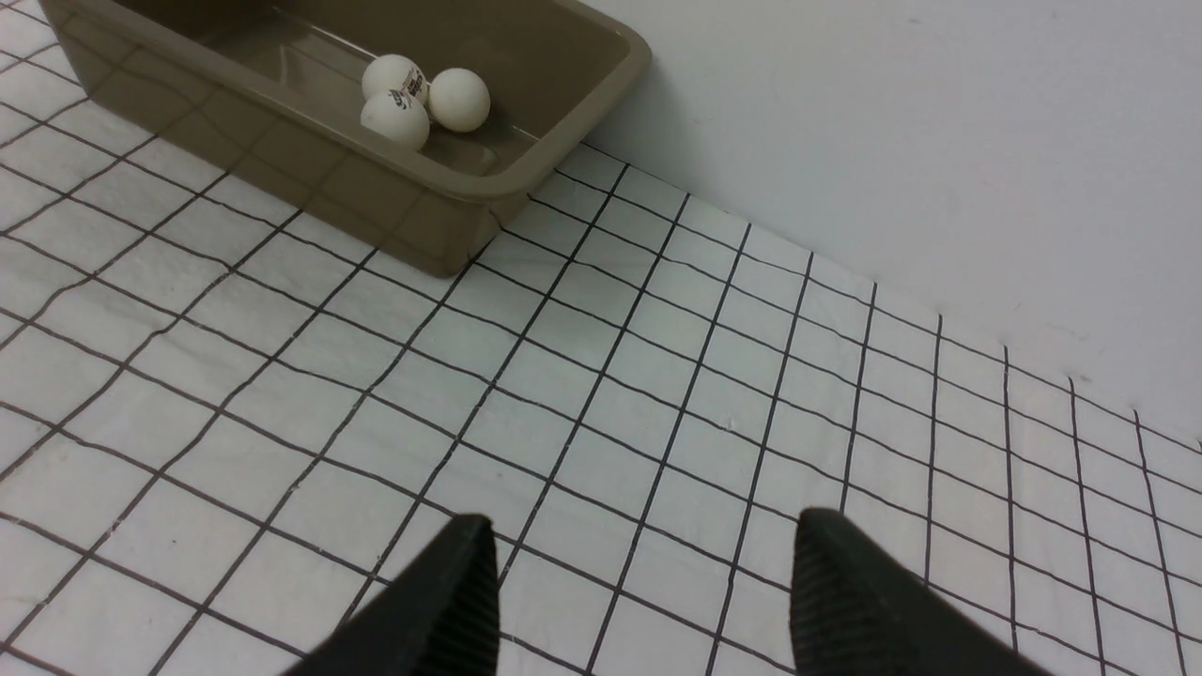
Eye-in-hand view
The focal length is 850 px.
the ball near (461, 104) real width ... 1.5 inches.
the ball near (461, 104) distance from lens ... 21.2 inches.
